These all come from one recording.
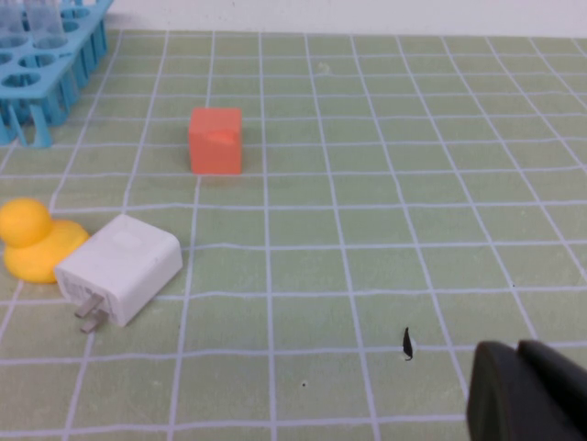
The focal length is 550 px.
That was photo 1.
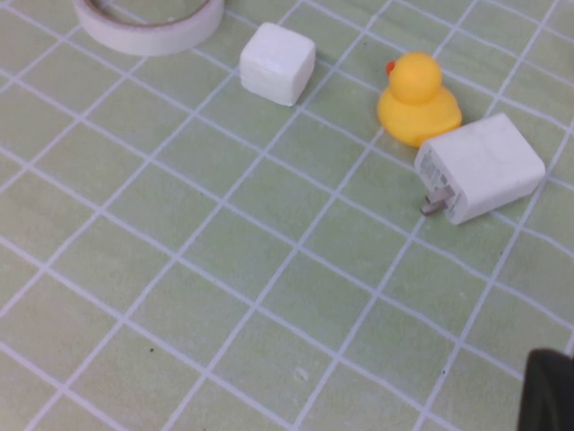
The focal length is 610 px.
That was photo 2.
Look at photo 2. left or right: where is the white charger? right
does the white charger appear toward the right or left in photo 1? left
